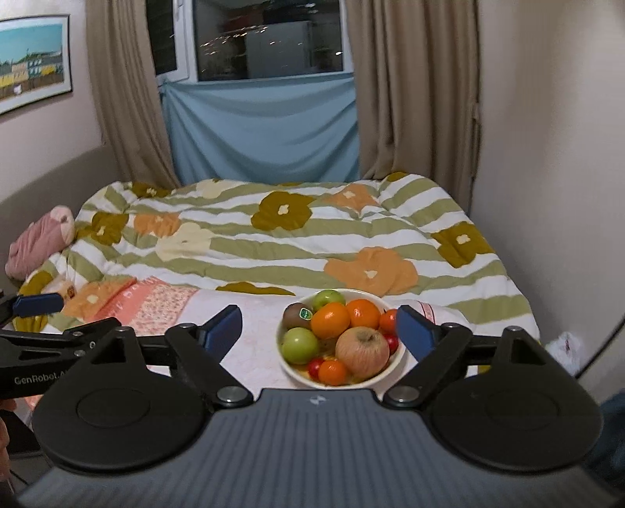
- please estimate depth for the pale pink patterned cloth at (250, 354)
- Roughly 0.430 meters.
- Determine the distance from the striped flowered quilt at (274, 242) to the point at (549, 334).
- Roughly 1.061 meters.
- Is it the case that the small red fruit at (315, 366) lies farther from the camera than the striped flowered quilt at (274, 242)?
- No.
- Give the depth of the point at (549, 334) relative to the camera.
- Roughly 0.738 meters.
- Depth check: is the point at (368, 342) in front of the point at (264, 33) from the camera's point of view?
- Yes.
- What's the z-distance of the point at (411, 201) from the camera?
- Roughly 1.181 meters.
- Would you say the point at (181, 126) sits under 0.72 meters away from the camera?
- No.
